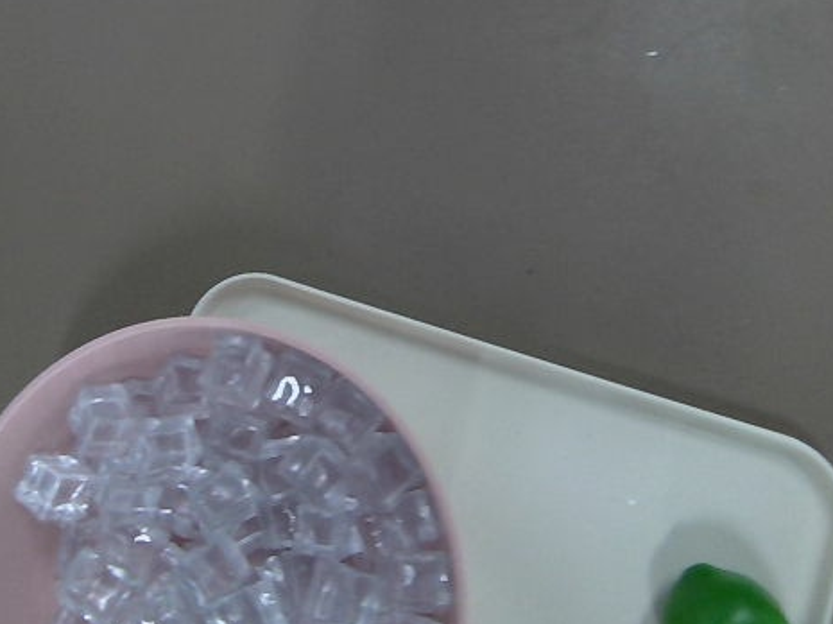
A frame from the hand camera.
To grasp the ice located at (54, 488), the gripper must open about 3.1 cm.
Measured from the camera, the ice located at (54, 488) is 34.4 cm away.
